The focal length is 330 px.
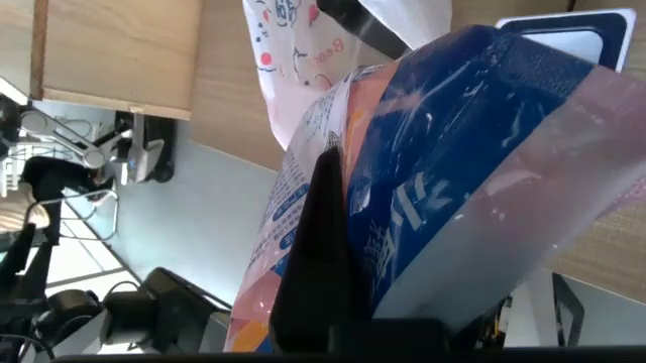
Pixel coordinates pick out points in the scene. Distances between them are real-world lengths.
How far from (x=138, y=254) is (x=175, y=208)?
66.4 cm

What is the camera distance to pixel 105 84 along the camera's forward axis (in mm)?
602

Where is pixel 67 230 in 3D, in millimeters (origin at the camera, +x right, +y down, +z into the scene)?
(-2186, 433, 2781)

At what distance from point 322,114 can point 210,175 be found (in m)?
1.893

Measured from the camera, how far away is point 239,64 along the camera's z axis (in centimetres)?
60.5

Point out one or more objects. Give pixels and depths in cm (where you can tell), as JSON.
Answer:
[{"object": "scanner", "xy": [560, 36], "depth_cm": 26.0}, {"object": "pouch", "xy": [445, 182]}]

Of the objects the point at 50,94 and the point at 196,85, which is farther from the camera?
the point at 196,85

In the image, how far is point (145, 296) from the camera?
569 millimetres

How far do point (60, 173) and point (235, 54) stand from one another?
256.8 cm

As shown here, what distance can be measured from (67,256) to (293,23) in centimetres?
305.1

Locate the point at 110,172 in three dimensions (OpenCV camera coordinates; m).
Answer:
(-1.723, -0.055, 2.649)

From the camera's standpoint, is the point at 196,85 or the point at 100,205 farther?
the point at 100,205

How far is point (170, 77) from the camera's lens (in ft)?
2.236

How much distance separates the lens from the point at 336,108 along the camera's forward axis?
0.113 m

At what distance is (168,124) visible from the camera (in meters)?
1.989

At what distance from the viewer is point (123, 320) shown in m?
0.522

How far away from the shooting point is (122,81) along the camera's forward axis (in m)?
0.621

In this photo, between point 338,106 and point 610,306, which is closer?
point 338,106
